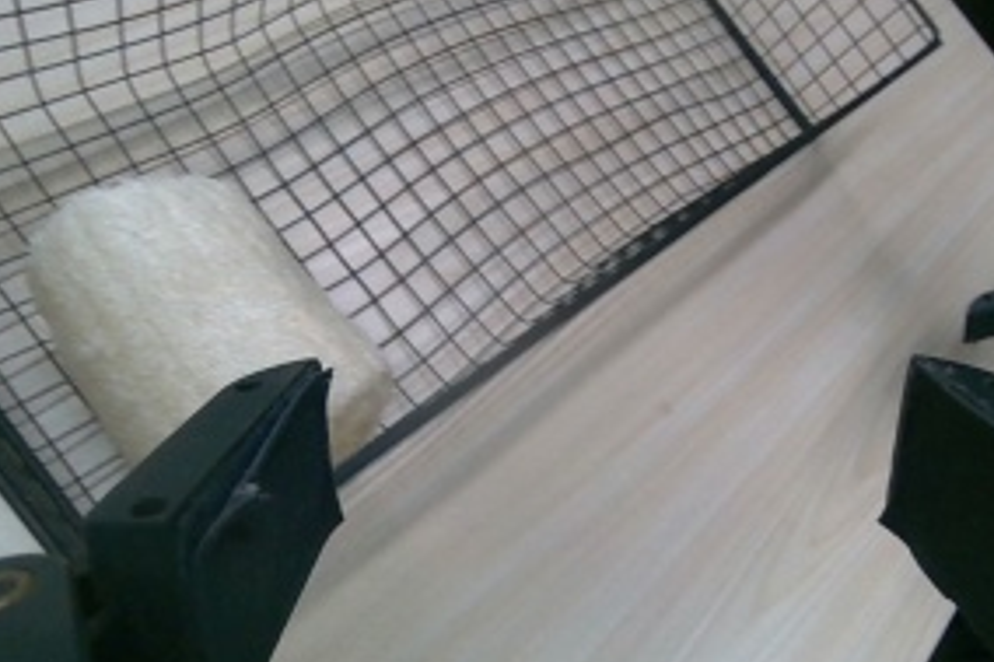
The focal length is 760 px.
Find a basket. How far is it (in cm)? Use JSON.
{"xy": [484, 103], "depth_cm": 30.6}
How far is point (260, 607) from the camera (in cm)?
7.5
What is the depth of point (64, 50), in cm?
23.9
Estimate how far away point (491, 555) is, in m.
0.245
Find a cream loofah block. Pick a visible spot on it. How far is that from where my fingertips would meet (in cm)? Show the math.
Where the fingertips would meet: at (608, 397), depth ≈ 11.2 cm
Cream loofah block: at (180, 302), depth ≈ 17.1 cm
Forward = object depth - fingertip depth = 17.1 - 11.2 = 5.9 cm
Right of the fingertips ≈ -9.1 cm
Down from the fingertips ≈ -1.8 cm
Total distance = √(forward² + right² + down²) = √(5.9² + (-9.1)² + (-1.8)²) = 11.0 cm
